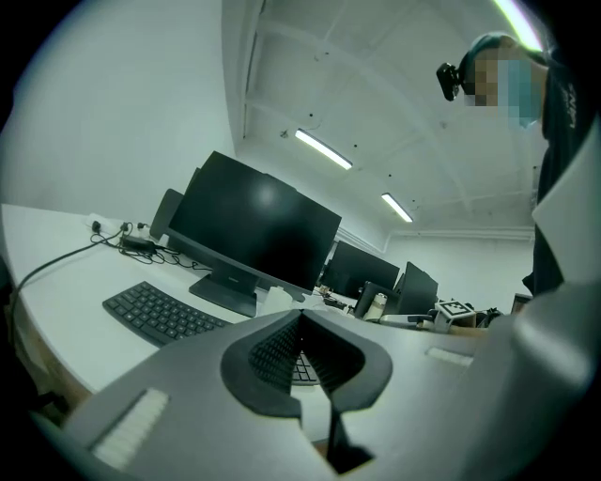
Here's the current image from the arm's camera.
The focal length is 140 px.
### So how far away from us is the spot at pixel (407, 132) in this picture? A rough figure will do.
178 cm

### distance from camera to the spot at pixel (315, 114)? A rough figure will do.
220 cm

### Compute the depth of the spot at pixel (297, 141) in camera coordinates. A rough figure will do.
295 cm

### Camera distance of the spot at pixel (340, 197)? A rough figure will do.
385 cm

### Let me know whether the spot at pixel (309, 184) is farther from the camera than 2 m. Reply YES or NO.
YES

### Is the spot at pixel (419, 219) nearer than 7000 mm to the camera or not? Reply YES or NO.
YES

